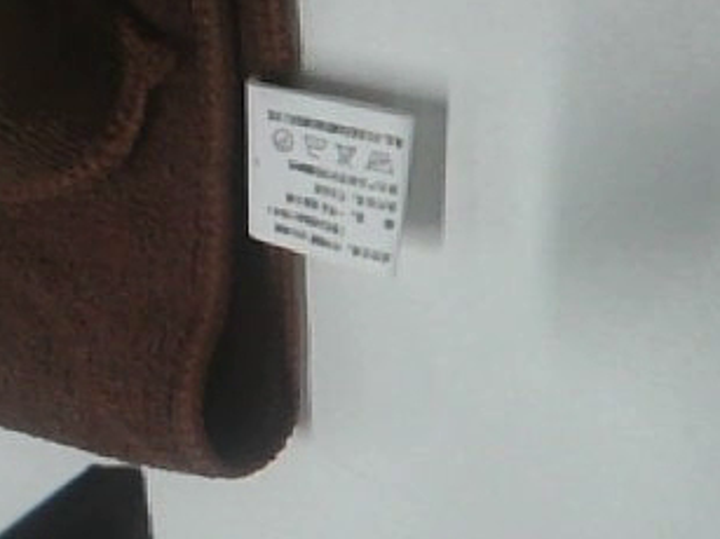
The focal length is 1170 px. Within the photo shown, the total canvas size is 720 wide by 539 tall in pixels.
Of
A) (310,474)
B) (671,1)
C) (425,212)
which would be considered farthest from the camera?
(310,474)

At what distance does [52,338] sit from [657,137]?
0.113m

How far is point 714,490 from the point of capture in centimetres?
17.0

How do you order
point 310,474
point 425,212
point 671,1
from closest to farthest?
point 671,1 < point 425,212 < point 310,474

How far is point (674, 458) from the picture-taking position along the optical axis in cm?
17.2

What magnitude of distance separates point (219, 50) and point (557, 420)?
0.076 m

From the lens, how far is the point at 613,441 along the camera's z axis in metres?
0.177

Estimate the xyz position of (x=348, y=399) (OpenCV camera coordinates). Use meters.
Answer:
(-0.002, 0.022, 0.201)

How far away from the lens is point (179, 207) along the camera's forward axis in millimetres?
193

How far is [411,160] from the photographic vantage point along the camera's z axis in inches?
6.66

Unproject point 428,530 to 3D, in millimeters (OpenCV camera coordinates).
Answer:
(12, 44, 201)

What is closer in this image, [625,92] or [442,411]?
[625,92]

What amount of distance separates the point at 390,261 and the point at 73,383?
2.72 inches

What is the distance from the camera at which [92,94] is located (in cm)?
18.8

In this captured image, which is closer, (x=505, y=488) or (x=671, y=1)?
(x=671, y=1)

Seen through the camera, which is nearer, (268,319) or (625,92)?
(625,92)

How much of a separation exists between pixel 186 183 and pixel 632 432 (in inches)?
3.14

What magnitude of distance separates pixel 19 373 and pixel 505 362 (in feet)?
0.299

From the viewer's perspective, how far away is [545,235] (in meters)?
0.171

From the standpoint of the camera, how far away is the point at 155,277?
0.650 ft

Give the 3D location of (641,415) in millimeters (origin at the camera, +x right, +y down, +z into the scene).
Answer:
(42, 22, 172)

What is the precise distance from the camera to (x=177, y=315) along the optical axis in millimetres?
196
